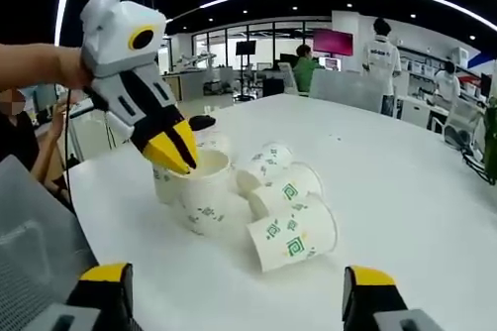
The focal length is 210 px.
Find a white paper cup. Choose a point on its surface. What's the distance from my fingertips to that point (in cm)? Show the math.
Where the fingertips would meet: at (254, 253), depth ≈ 12.8 cm
White paper cup: at (298, 180), depth ≈ 26.1 cm
Forward = object depth - fingertip depth = 26.1 - 12.8 = 13.3 cm
Right of the fingertips ≈ 6.8 cm
Down from the fingertips ≈ -4.0 cm
Straight-line distance = √(forward² + right² + down²) = √(13.3² + 6.8² + (-4.0)²) = 15.5 cm
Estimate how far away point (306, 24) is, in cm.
438.7
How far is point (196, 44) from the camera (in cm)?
516.8
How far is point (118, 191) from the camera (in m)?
0.353
